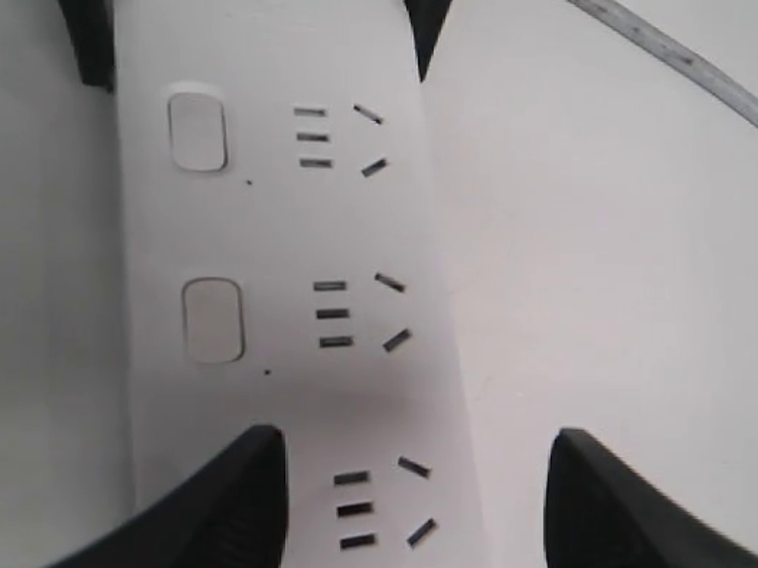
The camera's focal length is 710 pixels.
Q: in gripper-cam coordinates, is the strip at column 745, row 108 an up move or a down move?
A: up
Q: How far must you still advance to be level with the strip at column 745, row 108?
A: about 169 millimeters
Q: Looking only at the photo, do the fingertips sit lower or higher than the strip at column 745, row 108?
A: lower
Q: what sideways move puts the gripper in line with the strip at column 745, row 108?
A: 123 millimeters to the right
